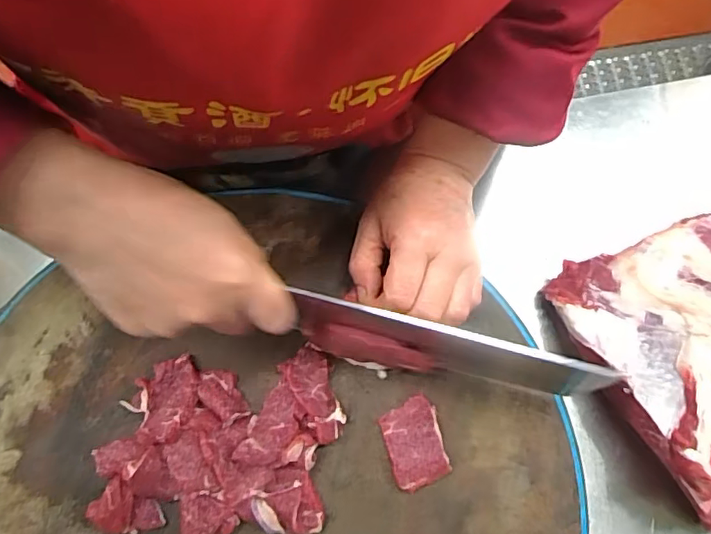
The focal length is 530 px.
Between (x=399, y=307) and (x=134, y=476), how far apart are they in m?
0.185

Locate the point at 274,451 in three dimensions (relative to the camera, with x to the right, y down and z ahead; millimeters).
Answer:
(-49, 111, 319)

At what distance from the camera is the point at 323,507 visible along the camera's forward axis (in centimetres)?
32.8

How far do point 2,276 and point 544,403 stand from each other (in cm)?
43.1

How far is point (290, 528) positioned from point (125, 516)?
0.321 ft

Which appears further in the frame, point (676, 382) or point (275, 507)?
point (676, 382)

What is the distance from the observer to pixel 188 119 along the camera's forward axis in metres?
0.238

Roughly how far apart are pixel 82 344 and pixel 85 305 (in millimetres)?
25

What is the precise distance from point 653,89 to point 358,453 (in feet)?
1.586

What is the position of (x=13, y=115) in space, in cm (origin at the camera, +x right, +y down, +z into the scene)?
(-14.5, -6.4, 22.5)

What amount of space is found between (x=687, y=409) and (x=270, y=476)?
0.273 meters

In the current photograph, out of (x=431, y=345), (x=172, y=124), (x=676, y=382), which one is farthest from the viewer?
(x=676, y=382)

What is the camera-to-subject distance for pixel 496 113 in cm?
29.7

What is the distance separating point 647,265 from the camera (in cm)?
37.4

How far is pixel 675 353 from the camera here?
35.8cm

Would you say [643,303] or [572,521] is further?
[643,303]

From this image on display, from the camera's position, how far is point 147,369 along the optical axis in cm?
34.4

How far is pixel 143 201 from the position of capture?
24.1cm

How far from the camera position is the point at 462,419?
33.9 cm

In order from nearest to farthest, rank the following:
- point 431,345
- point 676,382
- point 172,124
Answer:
1. point 172,124
2. point 431,345
3. point 676,382

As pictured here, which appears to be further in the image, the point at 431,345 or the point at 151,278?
the point at 431,345

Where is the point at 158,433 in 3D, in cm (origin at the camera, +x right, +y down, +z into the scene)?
(-11.7, 9.9, 31.5)

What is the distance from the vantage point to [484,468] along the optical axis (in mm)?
334
